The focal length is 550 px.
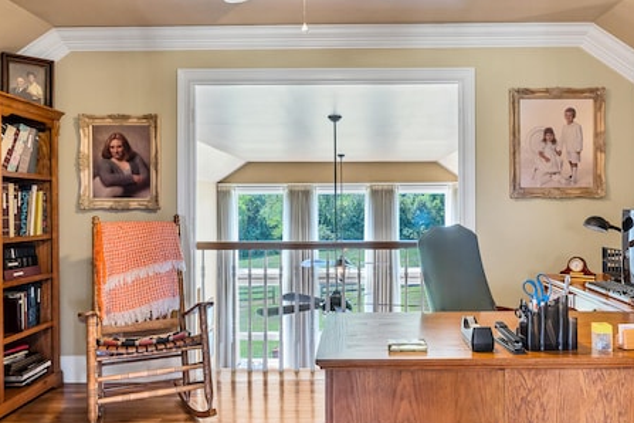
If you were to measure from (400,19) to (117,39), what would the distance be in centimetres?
182

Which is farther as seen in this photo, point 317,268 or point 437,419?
point 317,268

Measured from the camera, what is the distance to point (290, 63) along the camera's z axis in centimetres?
366

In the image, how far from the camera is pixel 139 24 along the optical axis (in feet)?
12.0

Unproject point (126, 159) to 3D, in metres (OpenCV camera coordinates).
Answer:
(-1.23, -0.33, 3.71)

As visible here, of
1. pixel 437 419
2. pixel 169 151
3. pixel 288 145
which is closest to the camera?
pixel 437 419

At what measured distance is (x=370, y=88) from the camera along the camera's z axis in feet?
16.7

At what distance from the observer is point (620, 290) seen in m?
2.37

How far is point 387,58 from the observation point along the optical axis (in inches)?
142

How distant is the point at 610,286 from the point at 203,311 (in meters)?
2.15

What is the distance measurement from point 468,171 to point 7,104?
2.71 meters

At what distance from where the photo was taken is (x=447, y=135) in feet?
23.2

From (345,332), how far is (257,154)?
674cm

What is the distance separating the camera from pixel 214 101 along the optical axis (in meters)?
5.66

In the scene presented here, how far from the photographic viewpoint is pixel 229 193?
9042 millimetres

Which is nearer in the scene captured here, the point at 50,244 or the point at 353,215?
the point at 50,244

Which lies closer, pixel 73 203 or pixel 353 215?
pixel 73 203

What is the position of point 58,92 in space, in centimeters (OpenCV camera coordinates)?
(-167, -76, 378)

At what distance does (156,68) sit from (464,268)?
2.35 m

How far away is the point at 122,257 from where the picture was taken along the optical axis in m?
3.26

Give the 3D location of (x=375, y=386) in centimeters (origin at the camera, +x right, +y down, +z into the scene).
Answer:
(16, 47, 146)

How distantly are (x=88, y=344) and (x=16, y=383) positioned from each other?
76 centimetres

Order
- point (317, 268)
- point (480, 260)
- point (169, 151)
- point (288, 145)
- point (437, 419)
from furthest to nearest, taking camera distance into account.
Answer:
point (288, 145), point (317, 268), point (169, 151), point (480, 260), point (437, 419)
